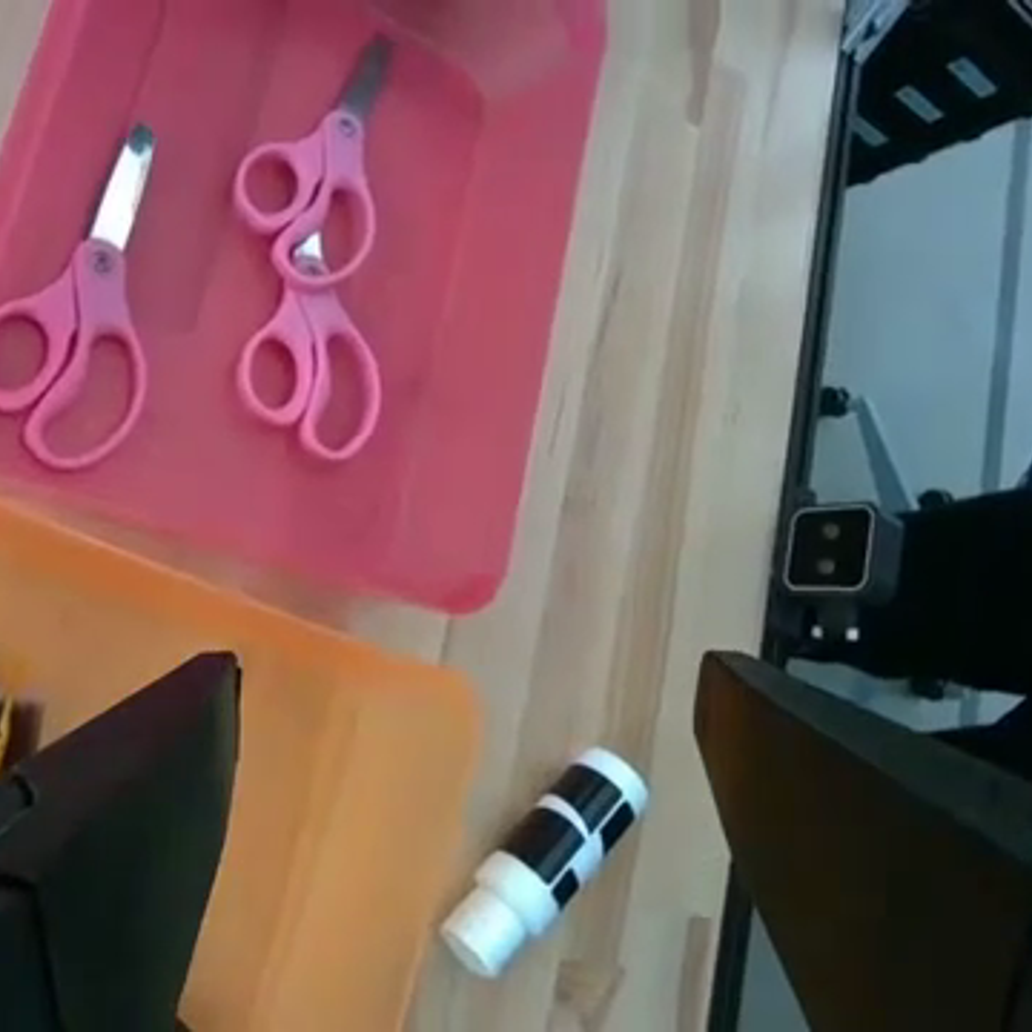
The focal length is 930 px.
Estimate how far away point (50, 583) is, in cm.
30.1
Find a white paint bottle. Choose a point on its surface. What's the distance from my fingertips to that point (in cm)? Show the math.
Where the fingertips would meet: pixel (475, 687), depth: about 11.0 cm
White paint bottle: pixel (537, 872), depth: about 35.4 cm
Ahead = object depth - fingertip depth = 35.4 - 11.0 = 24.4 cm
Right of the fingertips: about 4.7 cm
Down from the fingertips: about 11.4 cm
Distance = sqrt(ahead^2 + right^2 + down^2) = sqrt(24.4^2 + 4.7^2 + 11.4^2) = 27.3 cm
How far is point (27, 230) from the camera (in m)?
0.307
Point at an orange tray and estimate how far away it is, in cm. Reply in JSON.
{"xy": [1, 603], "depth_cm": 29.3}
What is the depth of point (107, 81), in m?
0.325
